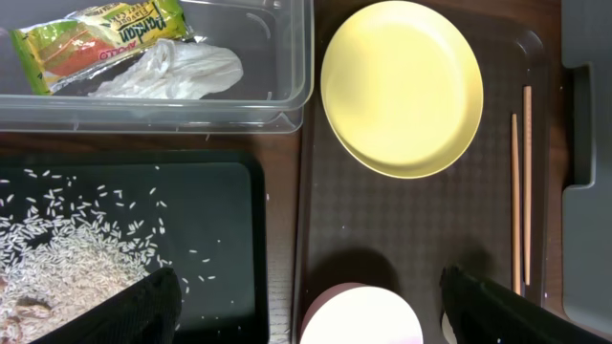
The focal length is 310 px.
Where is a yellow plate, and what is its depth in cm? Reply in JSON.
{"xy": [403, 81], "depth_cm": 33.9}
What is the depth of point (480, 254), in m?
0.360
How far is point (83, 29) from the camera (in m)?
0.258
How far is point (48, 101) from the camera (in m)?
0.195
